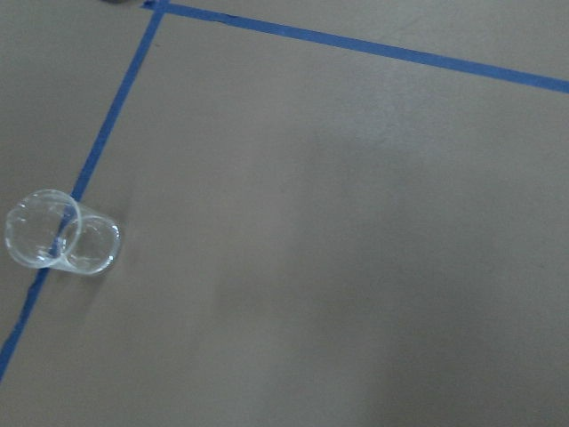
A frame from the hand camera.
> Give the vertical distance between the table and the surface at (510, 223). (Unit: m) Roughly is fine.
0.00m.
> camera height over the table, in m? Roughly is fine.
0.30m.
